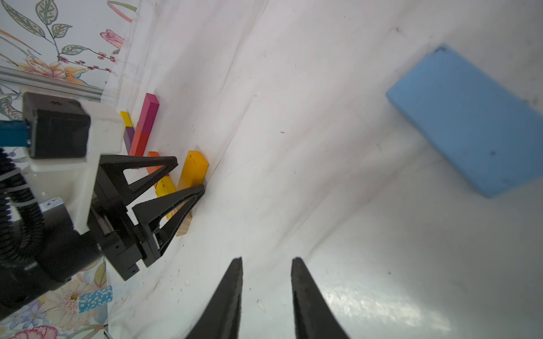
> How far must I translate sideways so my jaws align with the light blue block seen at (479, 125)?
Right 0.088 m
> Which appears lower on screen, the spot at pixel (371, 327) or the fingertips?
The spot at pixel (371, 327)
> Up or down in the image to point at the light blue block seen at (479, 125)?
Up
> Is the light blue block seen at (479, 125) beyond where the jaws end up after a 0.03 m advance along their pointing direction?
No
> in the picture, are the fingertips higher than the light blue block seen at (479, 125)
No
